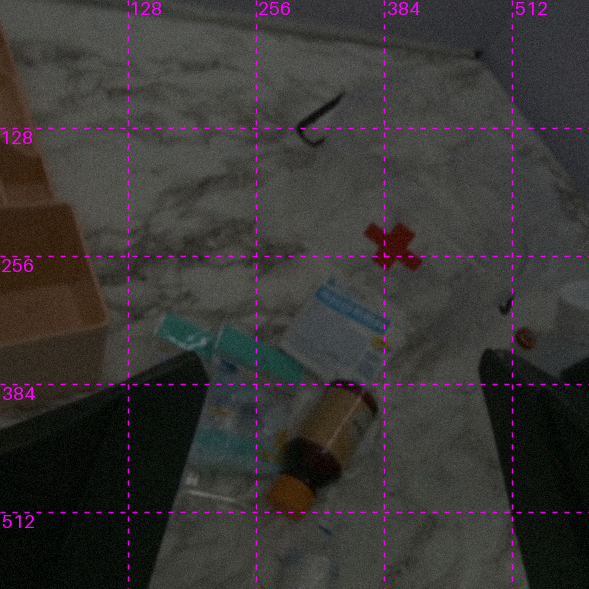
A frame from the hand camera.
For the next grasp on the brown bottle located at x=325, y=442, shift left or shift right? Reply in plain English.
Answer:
The brown bottle located at x=325, y=442 is positioned to the gripper's left.
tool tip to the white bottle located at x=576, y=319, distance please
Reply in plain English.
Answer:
Right now, the white bottle located at x=576, y=319 is 12.9 centimetres from the gripper tips.
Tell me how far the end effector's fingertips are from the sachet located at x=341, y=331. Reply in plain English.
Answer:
From the end effector fingertips to the sachet located at x=341, y=331 it is 26.2 centimetres.
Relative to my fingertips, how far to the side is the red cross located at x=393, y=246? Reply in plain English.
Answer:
The lateral shift required before the jaws line up with the red cross located at x=393, y=246 is 3.2 centimetres to the right.
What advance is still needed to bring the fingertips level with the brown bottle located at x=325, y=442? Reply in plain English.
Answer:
The approach-axis offset between the TCP and the brown bottle located at x=325, y=442 is 5.3 centimetres.
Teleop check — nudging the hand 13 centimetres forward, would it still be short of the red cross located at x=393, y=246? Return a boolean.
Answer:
true
